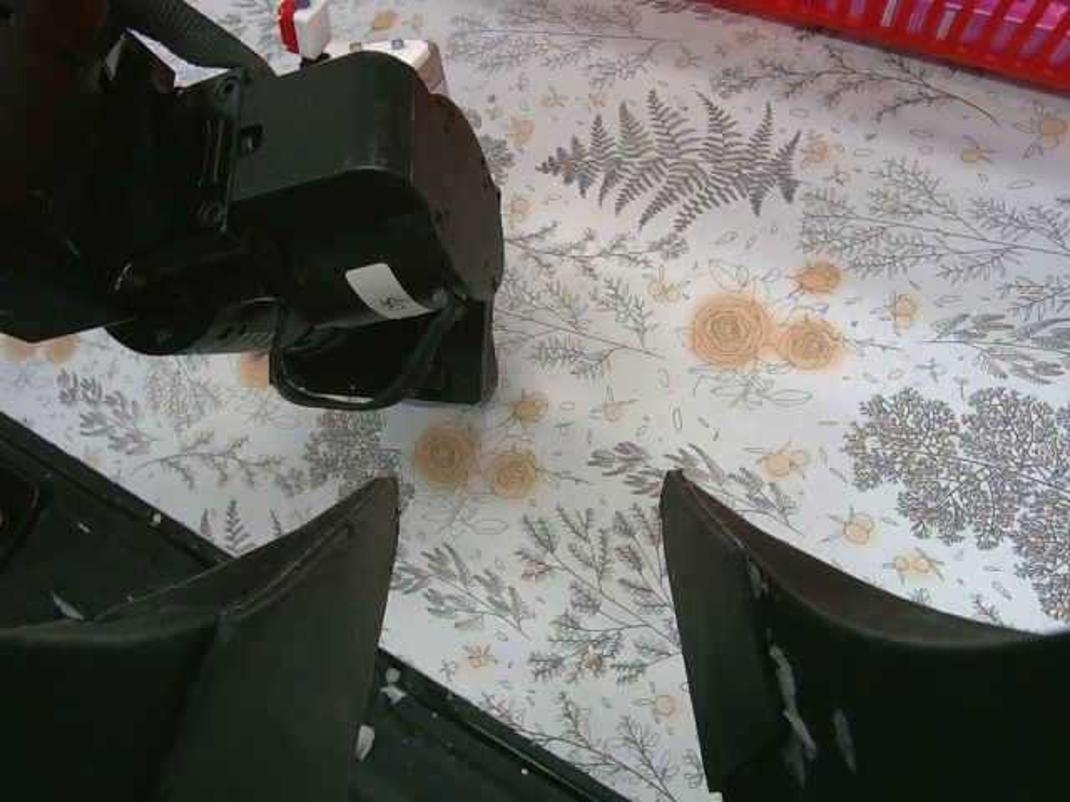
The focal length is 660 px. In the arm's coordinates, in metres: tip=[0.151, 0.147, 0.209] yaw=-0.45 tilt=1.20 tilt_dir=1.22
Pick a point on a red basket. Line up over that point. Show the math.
Red basket: pixel (1012, 37)
Spot straight below the gripper: (631, 566)
Offset right in the picture ≈ 0.209 m
Offset up in the picture ≈ 0.259 m
Picture right, in the arm's axes = (cos(yaw), sin(yaw)) = (cos(-0.45), sin(-0.45)) = (0.900, -0.435)
Picture up, in the arm's axes = (-sin(yaw), cos(yaw)) = (0.435, 0.900)
Move = offset right * picture right + offset up * picture up = 0.209 * (0.900, -0.435) + 0.259 * (0.435, 0.900) = (0.301, 0.142) m
New position = tip + move = (0.151, 0.147) + (0.301, 0.142) = (0.452, 0.289) m
Length of the move = sqrt(0.301^2 + 0.142^2) = 0.333 m
Lined up already (within 0.02 m)? 0.333 >= 0.02, so no
